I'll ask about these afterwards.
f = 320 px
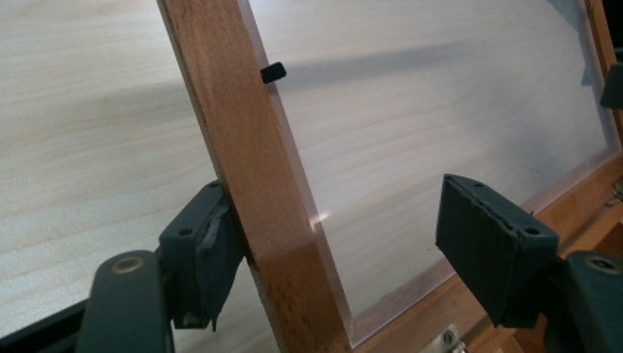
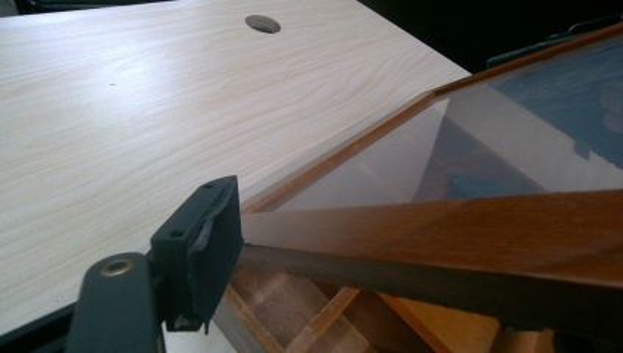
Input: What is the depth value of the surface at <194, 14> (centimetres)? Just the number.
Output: 41.1
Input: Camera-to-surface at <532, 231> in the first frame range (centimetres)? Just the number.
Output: 6.6
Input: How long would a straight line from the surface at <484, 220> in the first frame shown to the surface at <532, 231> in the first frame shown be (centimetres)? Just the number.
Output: 1.0
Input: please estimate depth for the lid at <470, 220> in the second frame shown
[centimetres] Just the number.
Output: 6.5
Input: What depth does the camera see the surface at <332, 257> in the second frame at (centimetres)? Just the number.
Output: 7.9
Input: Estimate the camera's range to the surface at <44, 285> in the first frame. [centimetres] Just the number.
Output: 11.6
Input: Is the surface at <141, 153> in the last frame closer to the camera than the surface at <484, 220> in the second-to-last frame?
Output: no
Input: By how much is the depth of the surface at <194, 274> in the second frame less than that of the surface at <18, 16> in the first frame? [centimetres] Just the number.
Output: 9.4
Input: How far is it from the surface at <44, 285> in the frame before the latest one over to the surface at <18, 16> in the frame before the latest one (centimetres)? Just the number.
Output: 13.9
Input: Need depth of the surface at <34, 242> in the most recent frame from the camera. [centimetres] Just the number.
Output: 19.0
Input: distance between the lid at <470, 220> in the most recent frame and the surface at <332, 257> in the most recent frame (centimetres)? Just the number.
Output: 3.3
